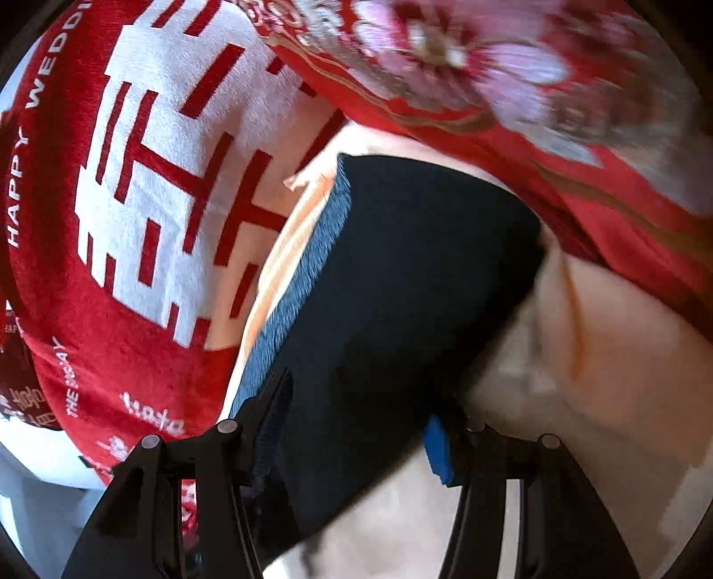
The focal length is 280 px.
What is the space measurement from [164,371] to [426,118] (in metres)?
0.40

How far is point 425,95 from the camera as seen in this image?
62mm

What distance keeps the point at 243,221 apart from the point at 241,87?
0.418 feet

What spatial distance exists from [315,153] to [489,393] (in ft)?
0.79

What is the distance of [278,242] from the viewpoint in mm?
252

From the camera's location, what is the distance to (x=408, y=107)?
3.01 inches

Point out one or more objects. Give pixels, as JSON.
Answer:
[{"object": "peach cloth", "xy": [602, 379]}, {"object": "red floral cloth", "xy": [535, 89]}, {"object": "pants", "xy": [415, 276]}, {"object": "grey band", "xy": [303, 276]}]

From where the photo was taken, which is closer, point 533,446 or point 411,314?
point 533,446

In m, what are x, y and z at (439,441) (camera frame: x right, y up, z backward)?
(0.028, -0.044, -0.076)

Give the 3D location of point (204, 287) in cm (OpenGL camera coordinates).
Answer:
(-15.0, 1.7, -25.4)

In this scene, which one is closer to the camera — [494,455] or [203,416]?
[494,455]

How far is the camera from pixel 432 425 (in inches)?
3.35

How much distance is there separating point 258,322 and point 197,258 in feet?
0.31

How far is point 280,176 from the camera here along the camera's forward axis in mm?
228

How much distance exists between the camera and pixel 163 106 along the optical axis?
15.0 cm

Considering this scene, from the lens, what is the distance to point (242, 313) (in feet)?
1.00

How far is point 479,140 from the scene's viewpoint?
66 mm
